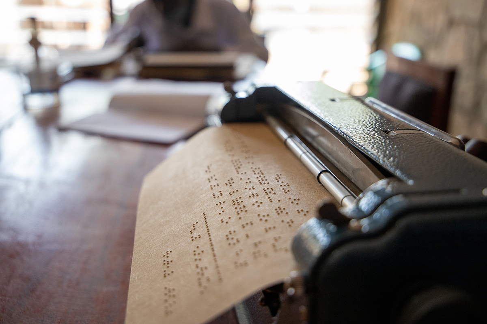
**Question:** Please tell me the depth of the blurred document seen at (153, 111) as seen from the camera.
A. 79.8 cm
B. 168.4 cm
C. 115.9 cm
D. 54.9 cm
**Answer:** C. 115.9 cm

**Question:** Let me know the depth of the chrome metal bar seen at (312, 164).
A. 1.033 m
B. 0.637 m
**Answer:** B. 0.637 m

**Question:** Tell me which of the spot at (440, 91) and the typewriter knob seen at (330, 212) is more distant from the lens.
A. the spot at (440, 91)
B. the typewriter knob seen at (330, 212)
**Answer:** A. the spot at (440, 91)

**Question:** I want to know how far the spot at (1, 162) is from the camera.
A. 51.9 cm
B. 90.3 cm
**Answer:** B. 90.3 cm

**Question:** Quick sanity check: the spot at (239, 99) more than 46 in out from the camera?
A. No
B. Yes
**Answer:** A. No

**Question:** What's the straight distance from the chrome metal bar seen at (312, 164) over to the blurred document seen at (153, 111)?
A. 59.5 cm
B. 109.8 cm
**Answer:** A. 59.5 cm

